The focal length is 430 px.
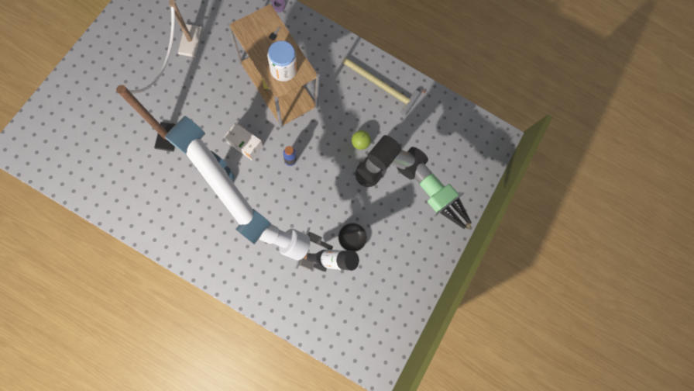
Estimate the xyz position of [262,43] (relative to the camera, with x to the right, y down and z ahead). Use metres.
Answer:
(-0.284, -0.507, 1.443)

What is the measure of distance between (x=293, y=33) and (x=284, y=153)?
21.58 inches

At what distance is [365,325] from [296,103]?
0.874 m

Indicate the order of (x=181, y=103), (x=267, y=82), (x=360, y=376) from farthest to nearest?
(x=181, y=103) > (x=360, y=376) > (x=267, y=82)

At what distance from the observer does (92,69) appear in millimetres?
1643

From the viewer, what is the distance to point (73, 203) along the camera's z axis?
5.052ft

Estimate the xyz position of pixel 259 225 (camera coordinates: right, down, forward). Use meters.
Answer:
(-0.243, 0.083, 1.200)

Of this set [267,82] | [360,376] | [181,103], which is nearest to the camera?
[267,82]

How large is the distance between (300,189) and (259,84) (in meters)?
0.446

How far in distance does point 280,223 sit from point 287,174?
0.184 meters

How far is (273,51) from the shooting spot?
4.337 feet

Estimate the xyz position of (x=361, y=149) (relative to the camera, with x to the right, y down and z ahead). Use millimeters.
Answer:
(55, -175, 1640)

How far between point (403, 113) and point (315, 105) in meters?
0.349

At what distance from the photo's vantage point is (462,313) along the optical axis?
2438 millimetres

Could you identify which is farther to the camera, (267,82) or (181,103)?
(181,103)

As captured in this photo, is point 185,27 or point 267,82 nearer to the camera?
point 267,82

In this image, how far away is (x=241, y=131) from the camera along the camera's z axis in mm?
1569

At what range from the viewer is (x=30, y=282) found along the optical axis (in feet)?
7.445

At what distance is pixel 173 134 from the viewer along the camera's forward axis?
3.634 feet

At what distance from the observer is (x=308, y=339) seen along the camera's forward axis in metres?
1.520

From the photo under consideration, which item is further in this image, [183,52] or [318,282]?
[183,52]

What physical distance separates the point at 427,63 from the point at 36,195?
238.7cm

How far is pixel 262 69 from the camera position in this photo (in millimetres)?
1425
